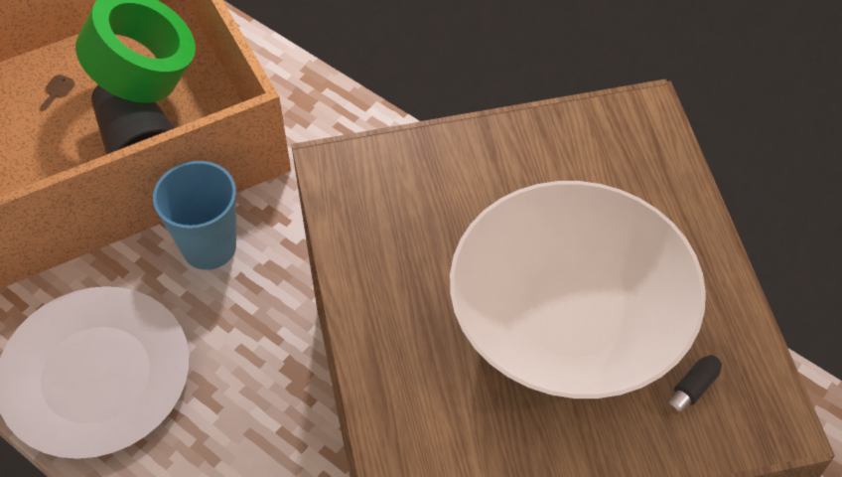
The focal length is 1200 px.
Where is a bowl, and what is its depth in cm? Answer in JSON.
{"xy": [577, 289], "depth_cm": 87.1}
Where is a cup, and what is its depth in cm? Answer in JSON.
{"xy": [199, 204], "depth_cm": 119.9}
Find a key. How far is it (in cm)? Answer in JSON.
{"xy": [58, 89], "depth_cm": 132.3}
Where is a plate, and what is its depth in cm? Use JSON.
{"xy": [92, 372], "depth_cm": 113.1}
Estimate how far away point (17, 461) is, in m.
1.912
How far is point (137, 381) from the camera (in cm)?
112.6
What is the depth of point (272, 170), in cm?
125.1
